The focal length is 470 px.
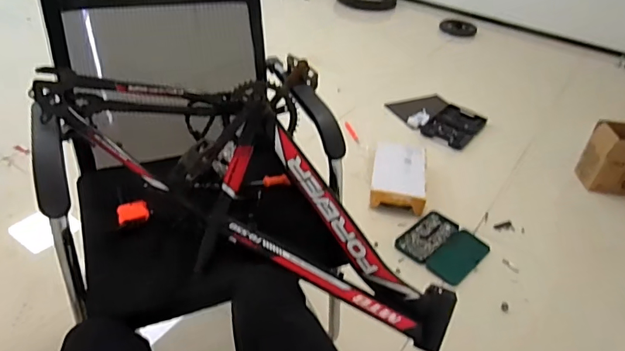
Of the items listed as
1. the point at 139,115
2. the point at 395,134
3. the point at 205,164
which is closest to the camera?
the point at 205,164

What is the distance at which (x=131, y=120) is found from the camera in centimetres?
96.9

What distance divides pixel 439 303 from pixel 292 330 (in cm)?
31.3

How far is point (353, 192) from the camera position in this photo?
5.602 ft

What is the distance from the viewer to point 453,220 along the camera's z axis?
1646 millimetres

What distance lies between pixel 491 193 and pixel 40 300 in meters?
1.56

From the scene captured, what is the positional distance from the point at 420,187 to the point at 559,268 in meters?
0.52

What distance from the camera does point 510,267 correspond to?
1523 millimetres

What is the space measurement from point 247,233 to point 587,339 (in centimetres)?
106.9

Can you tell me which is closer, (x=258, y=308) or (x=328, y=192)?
(x=258, y=308)

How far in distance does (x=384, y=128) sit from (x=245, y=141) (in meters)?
1.31

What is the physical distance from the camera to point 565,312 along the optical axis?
4.473ft

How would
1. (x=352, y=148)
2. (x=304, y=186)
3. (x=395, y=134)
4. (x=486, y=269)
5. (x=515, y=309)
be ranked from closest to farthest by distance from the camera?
1. (x=304, y=186)
2. (x=515, y=309)
3. (x=486, y=269)
4. (x=352, y=148)
5. (x=395, y=134)

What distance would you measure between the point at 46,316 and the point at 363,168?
1.12m

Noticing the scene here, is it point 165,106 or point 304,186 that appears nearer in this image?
point 304,186

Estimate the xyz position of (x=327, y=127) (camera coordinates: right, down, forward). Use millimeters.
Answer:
(29, -94, 908)

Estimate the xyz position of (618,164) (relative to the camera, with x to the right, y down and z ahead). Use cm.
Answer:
(118.0, -4.4, 179.5)

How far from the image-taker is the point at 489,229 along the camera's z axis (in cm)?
165.0

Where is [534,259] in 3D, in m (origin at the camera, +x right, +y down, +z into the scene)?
(0.733, 0.278, 1.539)

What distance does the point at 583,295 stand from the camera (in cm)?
141.9

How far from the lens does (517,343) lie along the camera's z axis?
126.4 cm

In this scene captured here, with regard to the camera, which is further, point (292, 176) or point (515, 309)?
point (515, 309)

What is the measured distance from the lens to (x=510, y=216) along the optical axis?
5.582 ft
